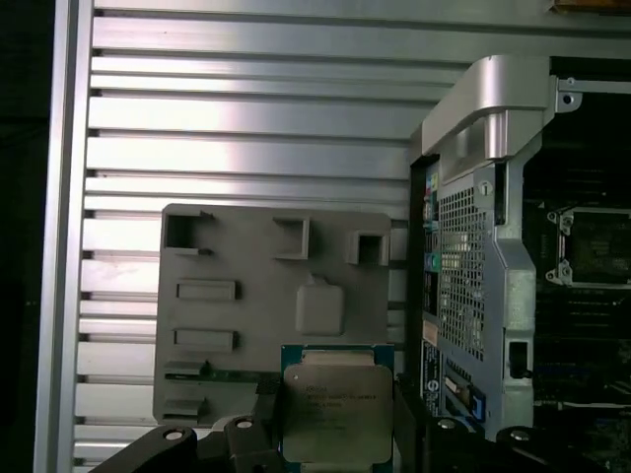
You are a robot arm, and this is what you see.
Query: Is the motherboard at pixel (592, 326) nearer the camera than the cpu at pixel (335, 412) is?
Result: No
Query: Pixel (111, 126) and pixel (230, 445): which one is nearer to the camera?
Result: pixel (230, 445)
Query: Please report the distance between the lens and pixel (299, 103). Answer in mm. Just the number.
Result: 383
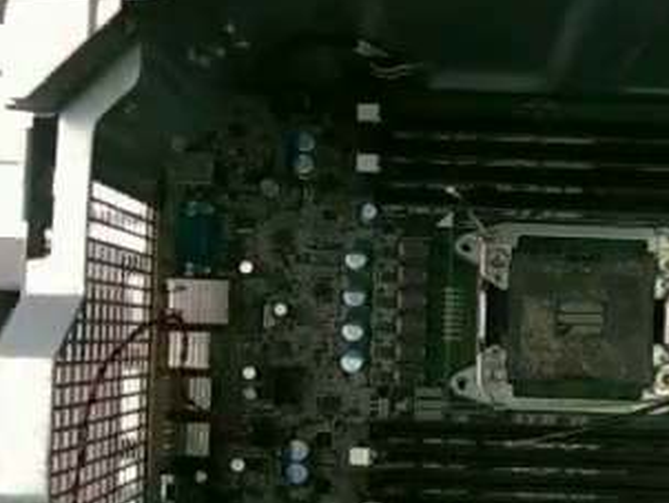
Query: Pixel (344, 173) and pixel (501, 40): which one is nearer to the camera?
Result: pixel (501, 40)
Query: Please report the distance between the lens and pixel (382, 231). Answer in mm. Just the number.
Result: 361
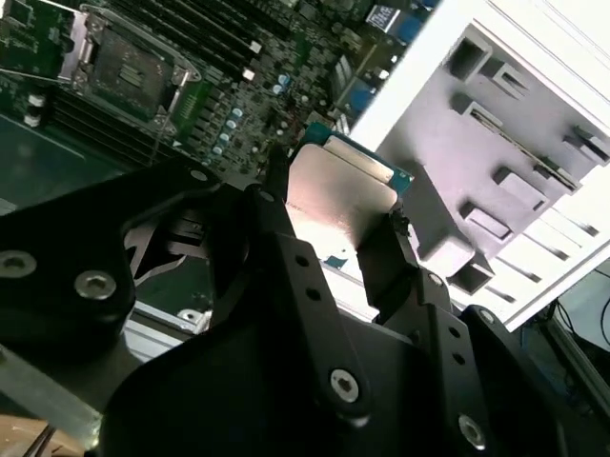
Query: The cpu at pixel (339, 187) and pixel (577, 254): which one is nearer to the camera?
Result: cpu at pixel (339, 187)
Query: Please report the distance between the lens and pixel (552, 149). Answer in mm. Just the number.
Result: 359
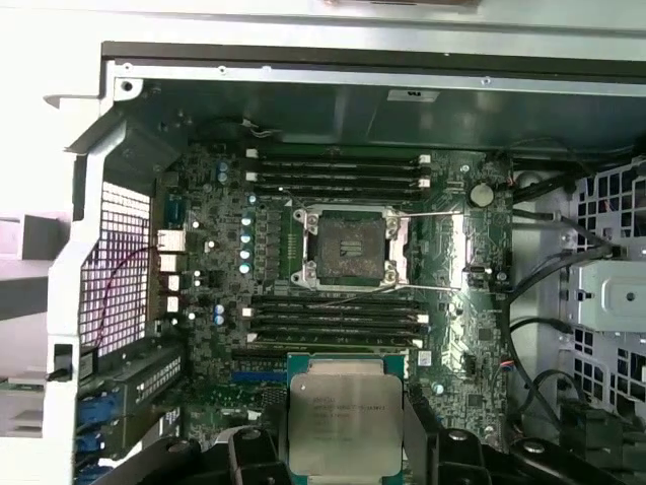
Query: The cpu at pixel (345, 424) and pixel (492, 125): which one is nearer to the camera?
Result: cpu at pixel (345, 424)
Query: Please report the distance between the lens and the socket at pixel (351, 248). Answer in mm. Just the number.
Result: 354
